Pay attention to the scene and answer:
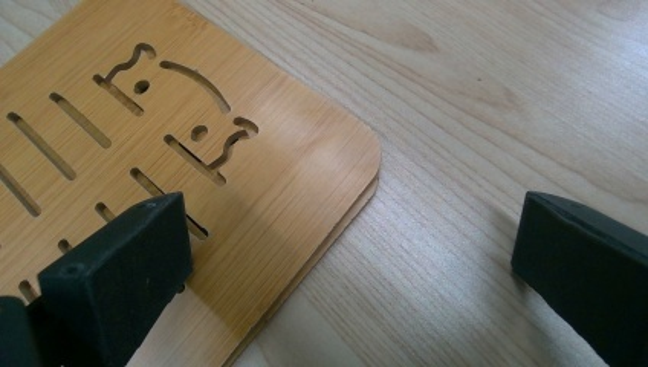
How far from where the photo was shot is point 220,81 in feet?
0.377

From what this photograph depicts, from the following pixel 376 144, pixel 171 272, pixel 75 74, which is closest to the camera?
pixel 171 272

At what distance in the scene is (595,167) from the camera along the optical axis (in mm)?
102

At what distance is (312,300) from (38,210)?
3.64 inches

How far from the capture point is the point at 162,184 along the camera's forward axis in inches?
4.08

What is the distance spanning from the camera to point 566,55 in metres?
0.116

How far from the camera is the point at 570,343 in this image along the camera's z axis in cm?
8.7

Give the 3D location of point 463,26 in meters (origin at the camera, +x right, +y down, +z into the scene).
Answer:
(0.053, -0.059, 0.124)

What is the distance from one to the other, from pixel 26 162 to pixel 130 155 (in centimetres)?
3.7

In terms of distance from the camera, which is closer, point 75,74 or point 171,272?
point 171,272

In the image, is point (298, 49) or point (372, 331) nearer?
point (372, 331)

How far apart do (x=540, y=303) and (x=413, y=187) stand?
4.7cm

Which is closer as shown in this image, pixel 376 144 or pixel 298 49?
pixel 376 144

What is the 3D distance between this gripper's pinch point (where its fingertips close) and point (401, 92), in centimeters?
4.5

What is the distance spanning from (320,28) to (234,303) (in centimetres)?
10.4

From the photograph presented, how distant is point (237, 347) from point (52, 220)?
71 millimetres

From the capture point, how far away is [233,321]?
0.293 ft

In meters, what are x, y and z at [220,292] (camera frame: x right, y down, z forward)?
(-0.028, 0.030, 0.092)

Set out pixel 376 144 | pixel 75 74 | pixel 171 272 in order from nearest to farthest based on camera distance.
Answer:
pixel 171 272, pixel 376 144, pixel 75 74

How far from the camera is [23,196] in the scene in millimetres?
108

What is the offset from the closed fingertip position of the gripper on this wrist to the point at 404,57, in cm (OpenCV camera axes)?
(2.1, -5.5, 0.9)

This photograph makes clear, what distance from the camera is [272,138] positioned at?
0.106m

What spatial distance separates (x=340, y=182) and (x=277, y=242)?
25 millimetres

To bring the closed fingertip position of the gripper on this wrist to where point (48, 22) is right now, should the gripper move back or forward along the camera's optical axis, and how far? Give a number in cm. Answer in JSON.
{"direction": "forward", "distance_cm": 3.5}

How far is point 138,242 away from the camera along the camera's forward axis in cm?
6.5

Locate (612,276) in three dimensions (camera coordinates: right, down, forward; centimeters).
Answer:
(5.3, 1.7, 6.0)

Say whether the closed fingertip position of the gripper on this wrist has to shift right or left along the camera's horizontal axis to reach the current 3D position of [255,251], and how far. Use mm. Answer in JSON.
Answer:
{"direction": "left", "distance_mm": 28}
